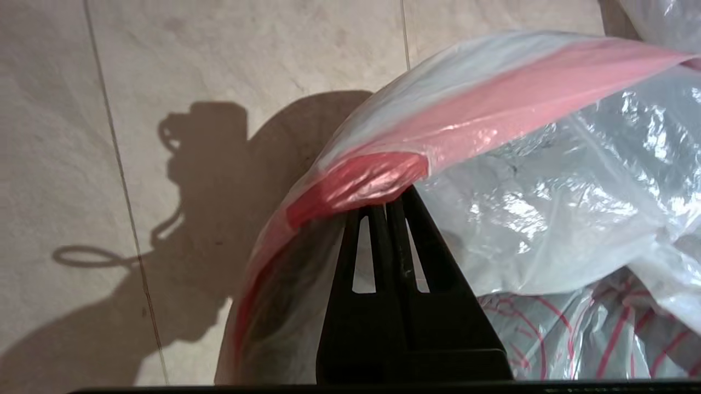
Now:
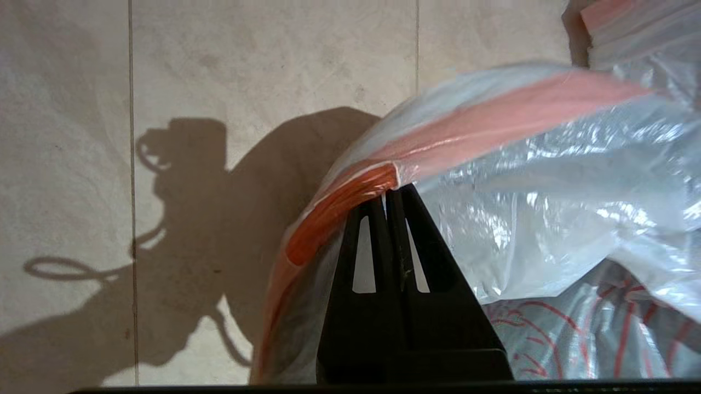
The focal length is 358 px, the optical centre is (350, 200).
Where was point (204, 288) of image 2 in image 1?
[208, 260]
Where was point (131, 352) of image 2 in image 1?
[150, 328]
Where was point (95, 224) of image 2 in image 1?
[91, 211]
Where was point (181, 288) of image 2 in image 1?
[188, 263]
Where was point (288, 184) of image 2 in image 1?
[279, 145]
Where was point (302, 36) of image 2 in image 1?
out of view
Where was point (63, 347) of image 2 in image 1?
[86, 331]
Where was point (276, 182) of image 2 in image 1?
[265, 145]
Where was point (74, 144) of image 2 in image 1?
[53, 132]
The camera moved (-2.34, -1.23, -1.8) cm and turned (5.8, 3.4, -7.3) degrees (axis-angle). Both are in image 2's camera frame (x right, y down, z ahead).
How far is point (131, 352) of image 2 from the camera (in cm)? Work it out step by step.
Same point in image 1: (150, 328)
Lens distortion: small
With the camera's turn undone = (150, 328) rotated by (-5.8, -3.4, 7.3) degrees = (94, 346)
Parallax in x = 94 - 131 = -37 px
Pixels from centre = 94 - 350 = -256 px
Depth = (focal length * move right - pixels from centre * move ahead) / parallax = (358 * (-2.34) - (-256) * (-1.8)) / (-37) = (-837.72 - 460.8) / (-37) = -1298.52 / (-37) = 35.1 cm
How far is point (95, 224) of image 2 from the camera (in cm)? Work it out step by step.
Same point in image 1: (91, 211)
Lens distortion: small
With the camera's turn undone = (91, 211) rotated by (-5.8, -3.4, 7.3) degrees = (55, 213)
Parallax in x = 55 - 95 = -40 px
Pixels from centre = 55 - 350 = -295 px
Depth = (focal length * move right - pixels from centre * move ahead) / parallax = (358 * (-2.34) - (-295) * (-1.8)) / (-40) = (-837.72 - 531) / (-40) = -1368.72 / (-40) = 34.2 cm
